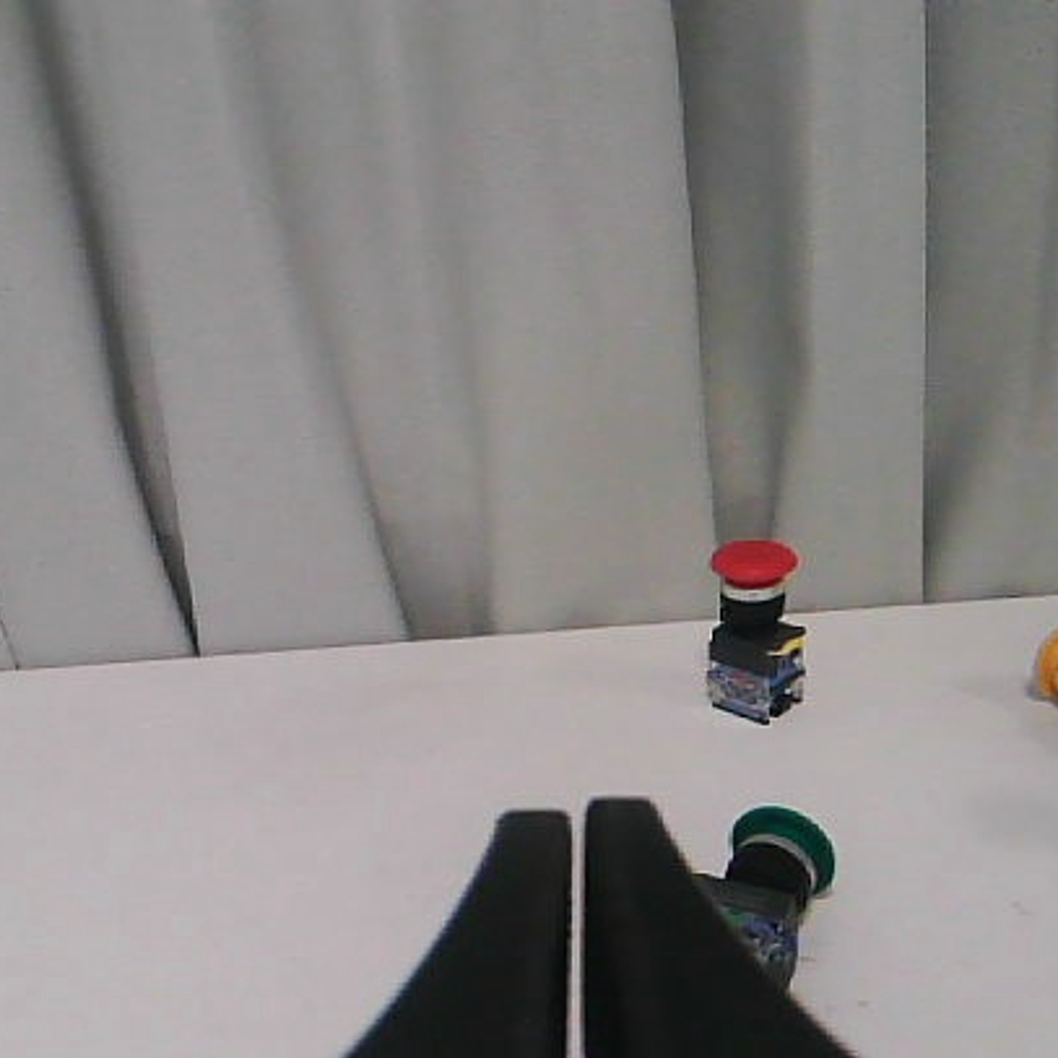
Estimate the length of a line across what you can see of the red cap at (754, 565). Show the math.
Actual size ≈ 3.7 cm
Endpoints: (710, 565), (796, 565)
Size in pixels = 796 - 710 = 86 px
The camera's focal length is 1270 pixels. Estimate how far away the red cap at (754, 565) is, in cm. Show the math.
Depth = focal length * actual size / size in pixels = 1270 * 3.7 / 86 = 54.6 cm
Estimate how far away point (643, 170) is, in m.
0.573
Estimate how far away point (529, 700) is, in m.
0.608
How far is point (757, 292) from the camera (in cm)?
61.3
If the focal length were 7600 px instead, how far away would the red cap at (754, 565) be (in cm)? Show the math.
Depth = focal length * actual size / size in pixels = 7600 * 3.7 / 86 = 327.0 cm
